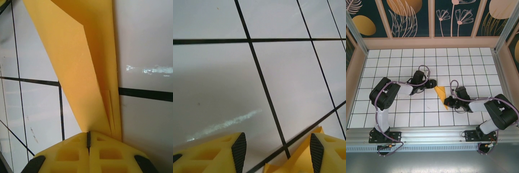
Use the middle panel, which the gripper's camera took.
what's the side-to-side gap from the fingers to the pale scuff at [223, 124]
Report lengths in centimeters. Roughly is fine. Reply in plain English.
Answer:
For the pale scuff at [223, 124]: 4 cm to the left.
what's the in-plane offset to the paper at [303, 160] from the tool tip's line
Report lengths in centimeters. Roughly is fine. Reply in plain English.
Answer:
Adjust 2 cm to the right and 5 cm down.
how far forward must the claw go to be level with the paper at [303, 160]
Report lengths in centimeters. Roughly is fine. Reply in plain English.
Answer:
Looks like 2 cm.
